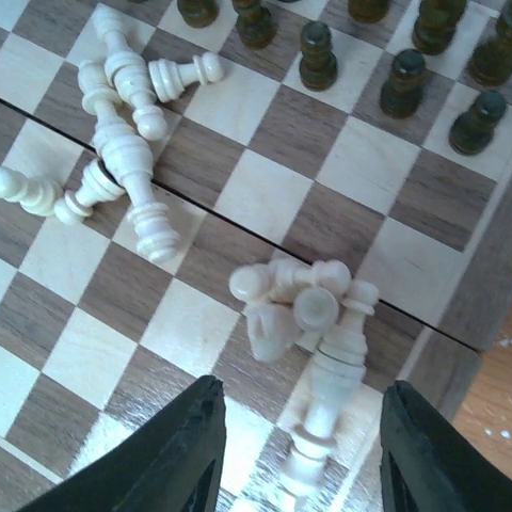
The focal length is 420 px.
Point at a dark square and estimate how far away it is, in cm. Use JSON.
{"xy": [300, 127], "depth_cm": 16.4}
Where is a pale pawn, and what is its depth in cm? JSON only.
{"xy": [37, 194], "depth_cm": 16.0}
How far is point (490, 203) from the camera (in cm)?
15.3
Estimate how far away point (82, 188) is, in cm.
15.8
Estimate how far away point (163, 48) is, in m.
0.174
